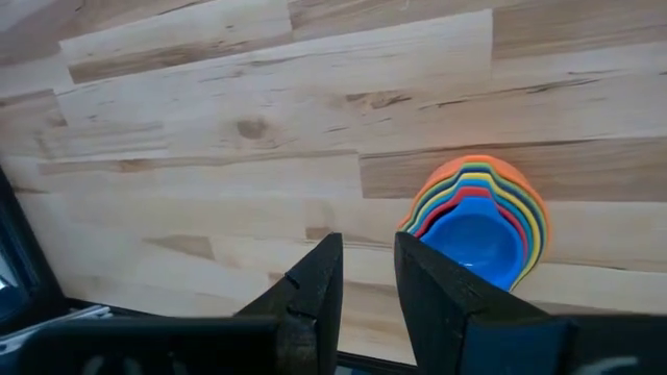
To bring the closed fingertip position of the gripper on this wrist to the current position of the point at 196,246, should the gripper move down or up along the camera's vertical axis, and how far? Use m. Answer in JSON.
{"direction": "down", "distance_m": 0.050}

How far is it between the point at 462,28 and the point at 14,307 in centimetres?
72.0

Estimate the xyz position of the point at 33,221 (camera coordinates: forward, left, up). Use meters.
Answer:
(0.513, 0.467, -0.050)

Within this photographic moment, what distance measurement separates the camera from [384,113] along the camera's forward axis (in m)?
0.27

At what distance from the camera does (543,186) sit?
0.796 feet

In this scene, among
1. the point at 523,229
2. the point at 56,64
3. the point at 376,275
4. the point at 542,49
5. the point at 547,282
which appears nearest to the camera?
the point at 523,229

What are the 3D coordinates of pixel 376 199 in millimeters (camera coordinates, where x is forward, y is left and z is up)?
(294, -33, -9)

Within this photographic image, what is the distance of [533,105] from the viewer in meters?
0.23

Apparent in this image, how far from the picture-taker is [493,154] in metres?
0.25

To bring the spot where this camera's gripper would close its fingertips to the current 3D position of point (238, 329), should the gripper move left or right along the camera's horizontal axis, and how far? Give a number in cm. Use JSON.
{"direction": "left", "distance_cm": 2.1}

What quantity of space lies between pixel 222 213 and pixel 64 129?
237 mm

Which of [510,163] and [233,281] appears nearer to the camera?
[510,163]

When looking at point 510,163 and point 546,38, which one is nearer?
point 546,38

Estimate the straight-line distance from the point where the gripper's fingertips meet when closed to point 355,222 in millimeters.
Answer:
200

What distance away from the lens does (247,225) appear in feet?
1.17

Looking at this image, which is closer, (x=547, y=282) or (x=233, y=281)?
(x=547, y=282)

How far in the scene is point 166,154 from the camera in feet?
1.19

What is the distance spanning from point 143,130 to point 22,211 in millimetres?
326

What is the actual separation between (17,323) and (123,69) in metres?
0.45

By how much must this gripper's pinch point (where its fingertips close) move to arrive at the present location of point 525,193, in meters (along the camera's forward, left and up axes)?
(0.086, -0.098, 0.016)

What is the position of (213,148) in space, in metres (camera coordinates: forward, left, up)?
(0.337, 0.126, 0.040)

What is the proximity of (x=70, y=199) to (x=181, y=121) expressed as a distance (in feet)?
0.83

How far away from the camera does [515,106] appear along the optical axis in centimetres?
23.1

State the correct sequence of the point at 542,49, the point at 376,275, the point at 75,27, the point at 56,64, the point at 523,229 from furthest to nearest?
1. the point at 56,64
2. the point at 75,27
3. the point at 376,275
4. the point at 542,49
5. the point at 523,229

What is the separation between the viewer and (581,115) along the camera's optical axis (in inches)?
8.64

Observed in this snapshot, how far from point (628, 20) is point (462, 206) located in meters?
0.15

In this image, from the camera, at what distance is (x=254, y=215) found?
34.9 cm
